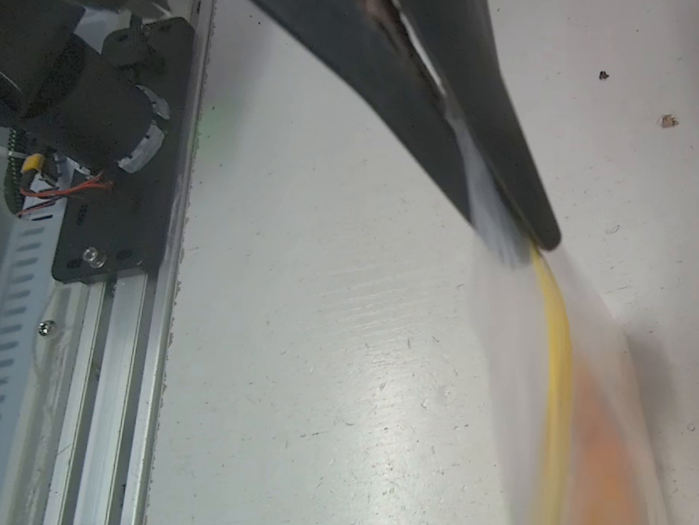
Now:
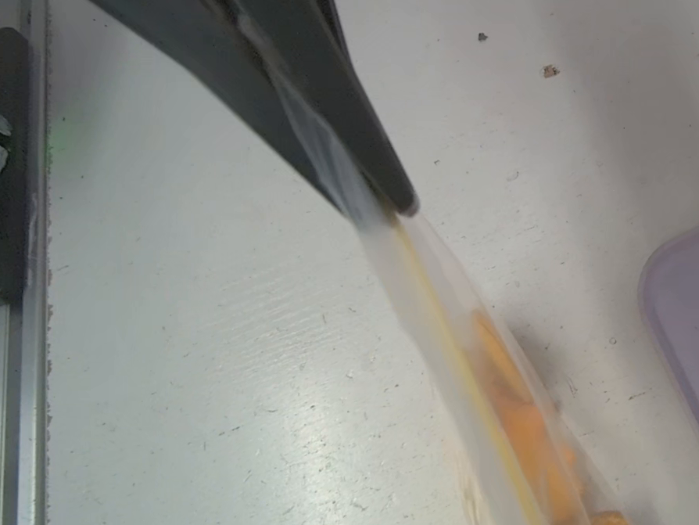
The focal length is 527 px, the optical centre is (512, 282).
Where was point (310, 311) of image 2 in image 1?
[396, 334]
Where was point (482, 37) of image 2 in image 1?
[604, 76]
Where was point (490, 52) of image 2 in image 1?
[609, 93]
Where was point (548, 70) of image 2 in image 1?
[666, 120]
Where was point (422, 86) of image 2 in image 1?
[535, 121]
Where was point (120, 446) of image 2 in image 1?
[215, 427]
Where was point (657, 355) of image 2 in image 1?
out of view
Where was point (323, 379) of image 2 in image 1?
[398, 405]
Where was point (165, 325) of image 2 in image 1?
[267, 321]
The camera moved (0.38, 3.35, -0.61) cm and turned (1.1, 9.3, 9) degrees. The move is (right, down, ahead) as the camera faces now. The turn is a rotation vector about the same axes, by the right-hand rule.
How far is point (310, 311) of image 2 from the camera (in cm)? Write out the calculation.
Match in image 1: (396, 334)
Lens distortion: small
Without the rotation = (396, 334) rotated by (-1.1, -9.3, -9) degrees = (313, 372)
Parallax in y = 372 - 311 = 61 px
Pixels from centre = 372 - 282 = 90 px
Depth = (focal length * move down - pixels from centre * move ahead) / parallax = (527 * 3.35 - 90 * (-0.61)) / 61 = (1765.45 - (-54.9)) / 61 = 1820.35 / 61 = 29.8 cm
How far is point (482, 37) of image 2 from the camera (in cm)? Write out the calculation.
Match in image 1: (604, 76)
Lens distortion: small, but non-square pixels can throw off triangulation
Estimated depth: about 36.7 cm
